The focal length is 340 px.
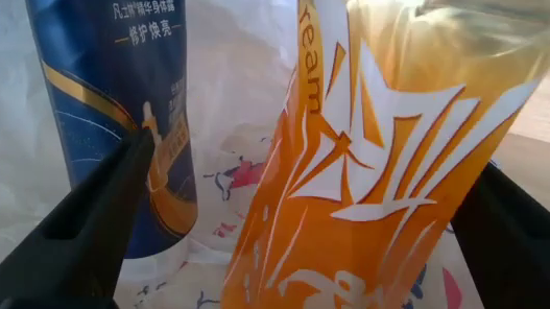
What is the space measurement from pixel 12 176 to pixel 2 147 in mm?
17

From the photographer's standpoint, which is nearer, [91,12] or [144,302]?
[91,12]

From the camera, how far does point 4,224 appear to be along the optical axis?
0.176m

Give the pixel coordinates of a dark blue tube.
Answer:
(120, 77)

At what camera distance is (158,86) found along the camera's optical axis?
0.140 metres

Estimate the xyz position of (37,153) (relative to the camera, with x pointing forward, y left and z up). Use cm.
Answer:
(18.8, 13.5, 0.0)

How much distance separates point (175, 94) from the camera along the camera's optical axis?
154mm

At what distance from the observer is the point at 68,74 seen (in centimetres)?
10.9

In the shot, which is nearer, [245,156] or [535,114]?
[245,156]

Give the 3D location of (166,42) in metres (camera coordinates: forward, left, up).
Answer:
(0.142, 0.046, 0.047)

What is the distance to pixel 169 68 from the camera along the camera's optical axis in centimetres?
14.5

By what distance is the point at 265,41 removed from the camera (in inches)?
9.49

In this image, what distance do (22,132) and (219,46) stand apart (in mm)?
131

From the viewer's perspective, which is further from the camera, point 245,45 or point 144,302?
point 245,45

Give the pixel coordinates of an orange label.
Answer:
[381,171]

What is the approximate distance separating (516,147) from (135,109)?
43.4 cm

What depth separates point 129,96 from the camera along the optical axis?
0.417 ft

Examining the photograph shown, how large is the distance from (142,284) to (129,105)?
0.313 ft

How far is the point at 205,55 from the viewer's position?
0.239m
